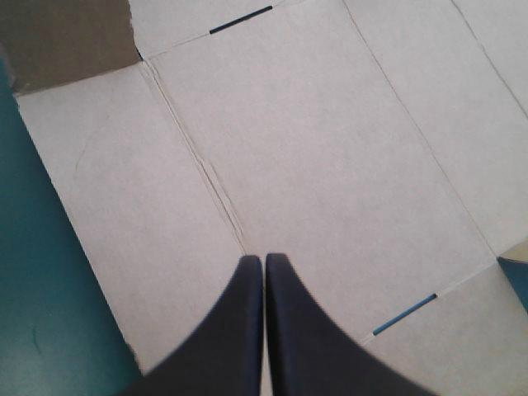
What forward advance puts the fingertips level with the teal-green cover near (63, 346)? around 12.8 cm
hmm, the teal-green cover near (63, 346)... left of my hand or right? left
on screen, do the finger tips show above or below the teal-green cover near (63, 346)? above
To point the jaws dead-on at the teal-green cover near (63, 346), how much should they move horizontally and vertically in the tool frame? left: 13.9 cm, down: 14.1 cm
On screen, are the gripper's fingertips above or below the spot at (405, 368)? above
